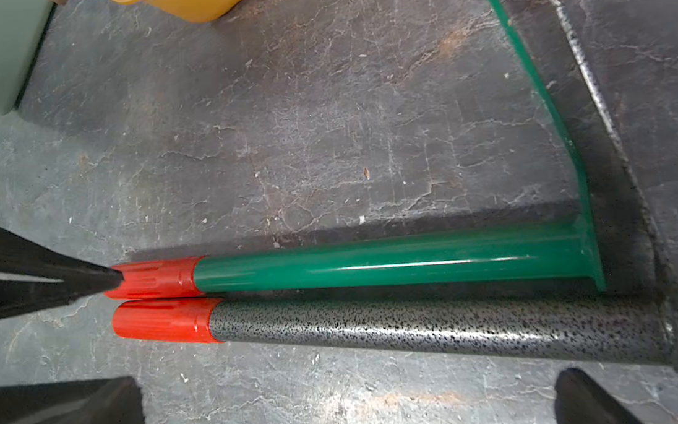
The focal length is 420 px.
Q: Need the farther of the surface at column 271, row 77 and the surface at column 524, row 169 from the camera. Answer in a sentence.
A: In this photo, of the surface at column 271, row 77 and the surface at column 524, row 169, the more distant one is the surface at column 271, row 77.
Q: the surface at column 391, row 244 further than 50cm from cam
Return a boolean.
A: False
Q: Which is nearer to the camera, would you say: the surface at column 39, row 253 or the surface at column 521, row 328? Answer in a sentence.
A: Looking at the surface at column 39, row 253 and the surface at column 521, row 328, the camera sits closer to the surface at column 521, row 328.
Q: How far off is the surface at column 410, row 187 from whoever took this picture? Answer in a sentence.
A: Along the camera's viewing axis, the surface at column 410, row 187 is 23cm out.
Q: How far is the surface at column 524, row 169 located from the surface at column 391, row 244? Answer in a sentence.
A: Going straight from the surface at column 524, row 169 to the surface at column 391, row 244 covers 7cm.
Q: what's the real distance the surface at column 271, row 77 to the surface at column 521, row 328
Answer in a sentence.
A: The distance separating the surface at column 271, row 77 and the surface at column 521, row 328 is roughly 21cm.
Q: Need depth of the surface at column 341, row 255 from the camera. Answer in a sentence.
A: The surface at column 341, row 255 is at a depth of 22cm.
